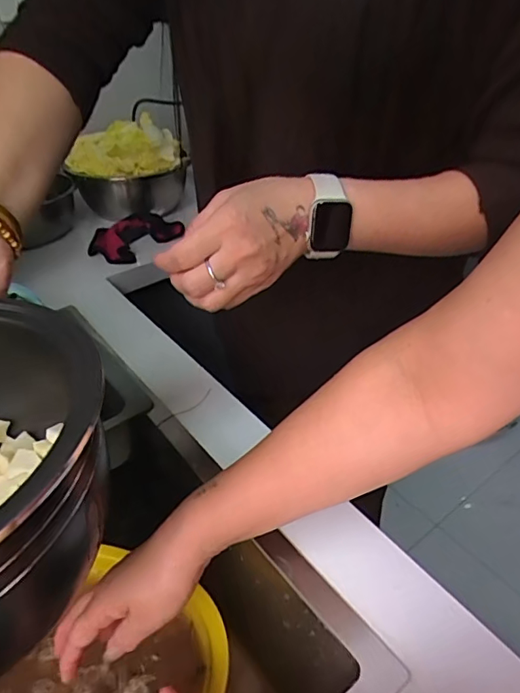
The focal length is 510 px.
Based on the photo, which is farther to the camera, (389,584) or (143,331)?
(143,331)

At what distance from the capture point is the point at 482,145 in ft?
1.36

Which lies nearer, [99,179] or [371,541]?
[371,541]

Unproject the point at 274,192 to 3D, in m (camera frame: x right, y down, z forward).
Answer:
(0.011, -0.113, 0.371)

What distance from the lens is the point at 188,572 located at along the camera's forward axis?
0.36 metres

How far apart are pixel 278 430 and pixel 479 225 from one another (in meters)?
0.23

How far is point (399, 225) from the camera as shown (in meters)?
0.40

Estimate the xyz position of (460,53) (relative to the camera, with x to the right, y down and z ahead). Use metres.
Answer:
(0.139, -0.203, 0.350)

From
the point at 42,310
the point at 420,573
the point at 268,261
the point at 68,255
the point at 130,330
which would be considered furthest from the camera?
the point at 68,255

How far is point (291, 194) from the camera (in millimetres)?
375

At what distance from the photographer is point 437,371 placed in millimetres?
314

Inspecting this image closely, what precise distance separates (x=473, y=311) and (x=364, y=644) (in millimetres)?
247

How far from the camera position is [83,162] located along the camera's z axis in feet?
2.95

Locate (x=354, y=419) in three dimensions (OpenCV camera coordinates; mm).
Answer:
(64, 49, 341)

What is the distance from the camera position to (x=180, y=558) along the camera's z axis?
1.166 ft

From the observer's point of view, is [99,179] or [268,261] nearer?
[268,261]

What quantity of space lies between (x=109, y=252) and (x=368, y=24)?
60.0 cm

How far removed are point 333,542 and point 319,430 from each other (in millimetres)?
131

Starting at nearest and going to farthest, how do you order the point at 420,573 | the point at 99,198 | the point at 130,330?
the point at 420,573, the point at 130,330, the point at 99,198

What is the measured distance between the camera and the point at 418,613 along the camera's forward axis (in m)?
0.39

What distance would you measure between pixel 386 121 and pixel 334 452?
0.824ft

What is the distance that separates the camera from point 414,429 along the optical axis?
33.3 centimetres
